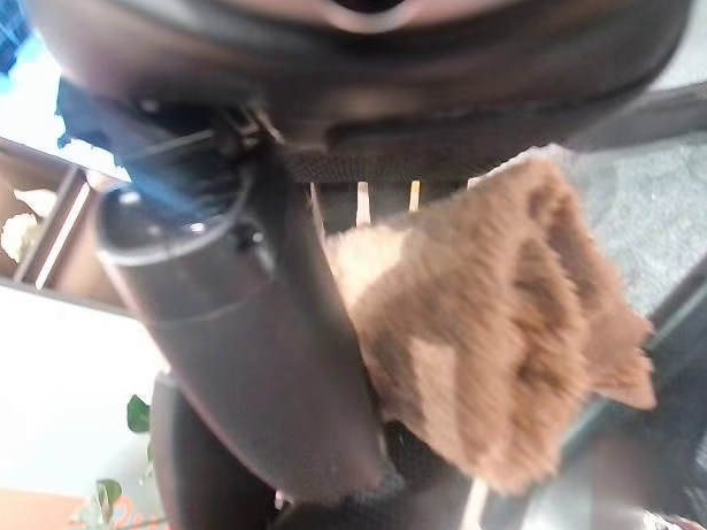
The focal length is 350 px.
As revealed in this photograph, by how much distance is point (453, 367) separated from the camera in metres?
0.07

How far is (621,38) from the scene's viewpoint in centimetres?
4.3

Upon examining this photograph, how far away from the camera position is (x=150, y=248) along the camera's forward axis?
0.192 feet

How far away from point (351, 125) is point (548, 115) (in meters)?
0.03

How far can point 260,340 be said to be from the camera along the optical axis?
0.217 feet

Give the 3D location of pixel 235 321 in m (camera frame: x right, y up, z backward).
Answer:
(-0.021, -0.010, -0.063)

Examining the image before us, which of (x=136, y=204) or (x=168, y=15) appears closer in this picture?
(x=168, y=15)

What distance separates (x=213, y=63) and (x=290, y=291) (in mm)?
37

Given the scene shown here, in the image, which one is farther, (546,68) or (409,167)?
(409,167)

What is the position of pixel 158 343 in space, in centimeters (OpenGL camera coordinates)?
(-3.7, -1.5, -6.6)

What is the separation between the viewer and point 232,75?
48 mm

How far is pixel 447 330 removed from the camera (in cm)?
7.1

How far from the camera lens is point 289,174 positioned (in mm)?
66

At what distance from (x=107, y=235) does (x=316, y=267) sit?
0.04 meters

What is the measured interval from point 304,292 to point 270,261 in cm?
1.0

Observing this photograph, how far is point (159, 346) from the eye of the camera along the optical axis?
6.7 centimetres

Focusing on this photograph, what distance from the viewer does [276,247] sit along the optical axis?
0.06 metres

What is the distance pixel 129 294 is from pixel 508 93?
0.234 ft

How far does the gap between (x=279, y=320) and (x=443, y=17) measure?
0.171 ft

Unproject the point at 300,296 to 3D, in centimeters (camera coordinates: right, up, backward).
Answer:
(-1.0, -0.6, -6.7)
